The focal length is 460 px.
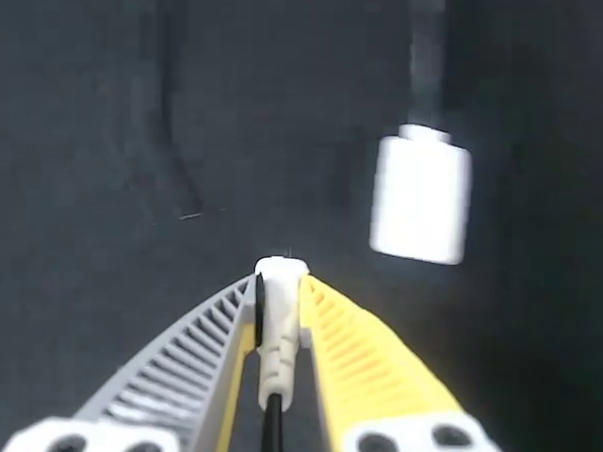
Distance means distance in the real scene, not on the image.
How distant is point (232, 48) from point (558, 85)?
15.6 centimetres

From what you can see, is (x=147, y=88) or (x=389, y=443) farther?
(x=147, y=88)

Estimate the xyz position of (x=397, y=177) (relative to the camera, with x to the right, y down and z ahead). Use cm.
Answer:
(4.5, -2.3, 21.5)

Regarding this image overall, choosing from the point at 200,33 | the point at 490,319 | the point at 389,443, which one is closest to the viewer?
the point at 389,443

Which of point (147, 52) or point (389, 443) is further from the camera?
point (147, 52)

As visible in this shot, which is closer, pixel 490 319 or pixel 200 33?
pixel 490 319

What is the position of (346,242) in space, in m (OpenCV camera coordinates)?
(0.021, 0.008, 0.216)

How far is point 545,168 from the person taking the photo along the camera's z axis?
0.689 feet

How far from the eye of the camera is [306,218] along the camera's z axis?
21.9 cm

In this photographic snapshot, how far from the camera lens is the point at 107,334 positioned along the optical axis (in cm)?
22.2

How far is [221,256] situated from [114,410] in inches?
5.63

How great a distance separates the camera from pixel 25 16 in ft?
0.80

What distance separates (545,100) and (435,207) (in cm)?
7.1

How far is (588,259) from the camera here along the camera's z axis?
0.20 m

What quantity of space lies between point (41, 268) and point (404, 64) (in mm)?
205

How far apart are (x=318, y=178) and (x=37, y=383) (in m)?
0.17

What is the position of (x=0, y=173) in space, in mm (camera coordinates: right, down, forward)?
(-157, -27, 237)

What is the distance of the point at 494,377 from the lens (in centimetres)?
20.3

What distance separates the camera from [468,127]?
21.5cm

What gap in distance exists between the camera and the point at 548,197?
8.22 inches

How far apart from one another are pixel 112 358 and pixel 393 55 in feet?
0.65

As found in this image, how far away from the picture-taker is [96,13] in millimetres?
238

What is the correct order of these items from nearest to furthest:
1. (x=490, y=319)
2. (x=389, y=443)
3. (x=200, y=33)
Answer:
(x=389, y=443)
(x=490, y=319)
(x=200, y=33)
